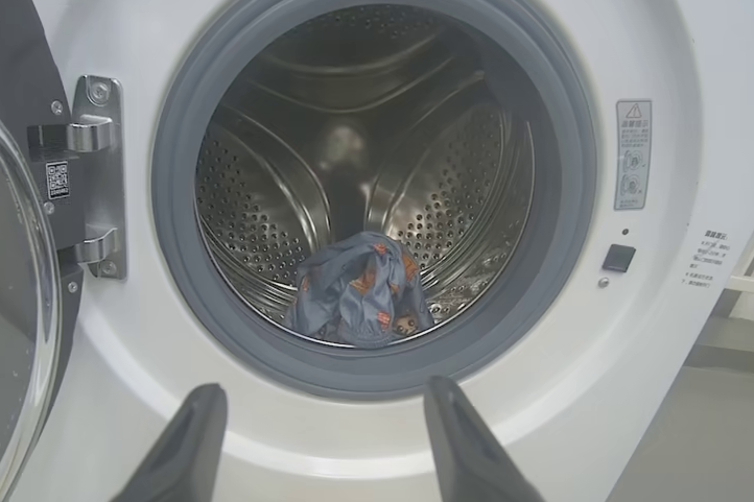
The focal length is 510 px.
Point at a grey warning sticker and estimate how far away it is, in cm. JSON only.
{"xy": [632, 153], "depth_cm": 35.9}
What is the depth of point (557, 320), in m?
0.422
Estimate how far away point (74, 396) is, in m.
0.397
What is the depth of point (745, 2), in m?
0.305
